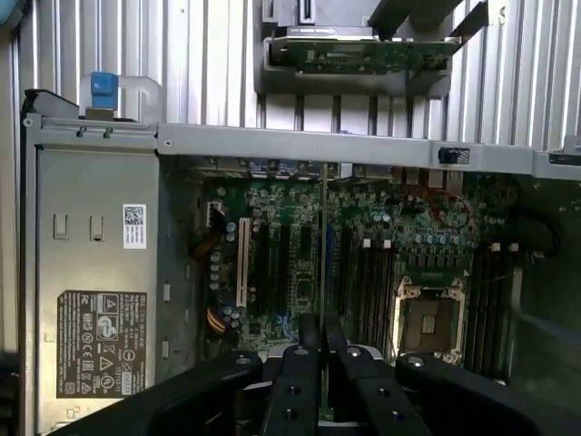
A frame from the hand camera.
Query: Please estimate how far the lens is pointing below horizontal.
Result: approx. 84°
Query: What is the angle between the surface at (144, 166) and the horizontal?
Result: approx. 2°
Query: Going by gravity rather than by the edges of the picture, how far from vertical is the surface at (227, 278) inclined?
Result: approx. 87°
